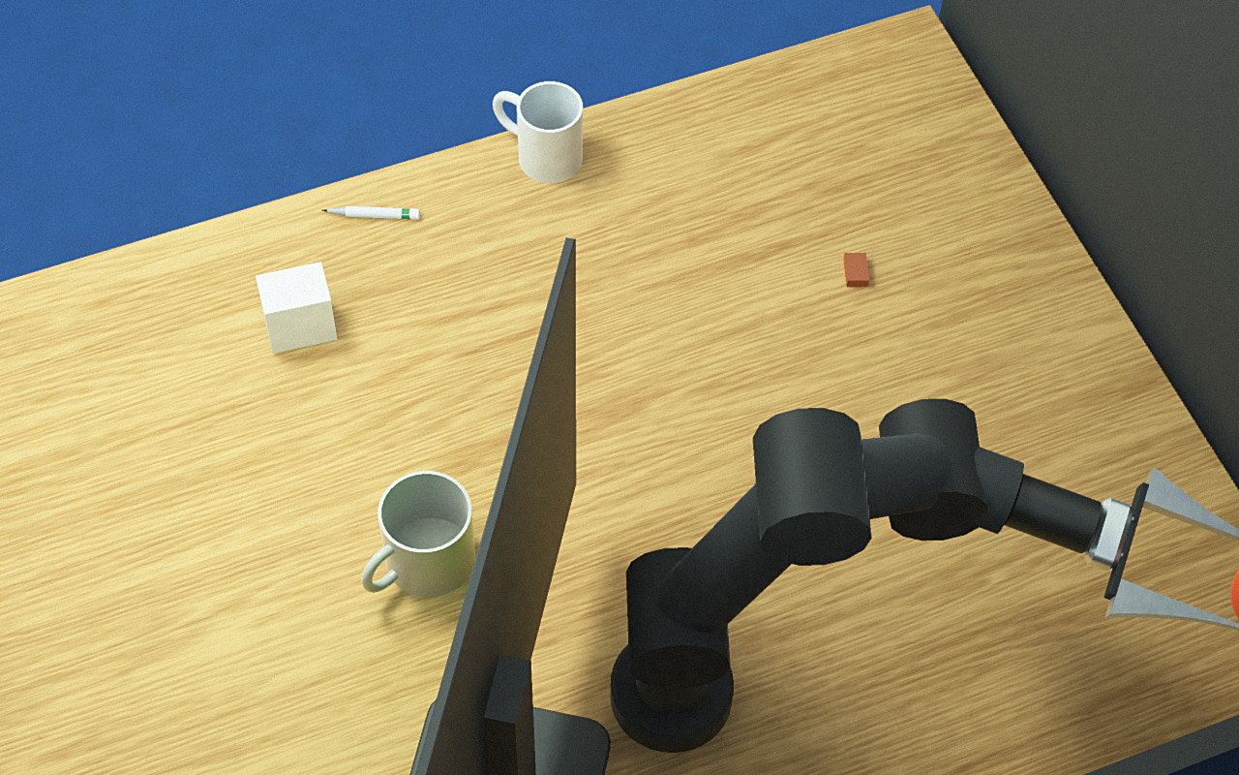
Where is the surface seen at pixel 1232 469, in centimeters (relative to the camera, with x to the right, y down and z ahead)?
(61.3, 8.2, 219.9)

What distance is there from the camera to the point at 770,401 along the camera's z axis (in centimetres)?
219.8

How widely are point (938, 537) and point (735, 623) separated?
0.251m

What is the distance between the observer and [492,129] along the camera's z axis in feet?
11.444

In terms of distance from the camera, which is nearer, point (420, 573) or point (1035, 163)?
point (420, 573)

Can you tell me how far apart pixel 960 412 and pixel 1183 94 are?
416 millimetres

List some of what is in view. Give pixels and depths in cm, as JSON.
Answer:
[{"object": "block", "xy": [296, 307], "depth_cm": 216.7}, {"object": "mug", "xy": [546, 130], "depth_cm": 227.4}]

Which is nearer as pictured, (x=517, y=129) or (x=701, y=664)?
(x=701, y=664)

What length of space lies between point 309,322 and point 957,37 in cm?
83.1

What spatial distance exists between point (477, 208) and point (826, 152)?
1.251 ft

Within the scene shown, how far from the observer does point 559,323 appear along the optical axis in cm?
172.8

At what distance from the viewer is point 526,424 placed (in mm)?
1650

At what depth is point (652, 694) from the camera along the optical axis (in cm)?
195.1

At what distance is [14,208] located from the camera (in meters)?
3.388

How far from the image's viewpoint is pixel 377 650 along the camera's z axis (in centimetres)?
204.2

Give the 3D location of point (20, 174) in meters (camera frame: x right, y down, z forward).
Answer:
(-0.932, -0.331, 3.424)

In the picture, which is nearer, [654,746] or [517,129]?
[654,746]

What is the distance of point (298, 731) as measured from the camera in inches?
78.61
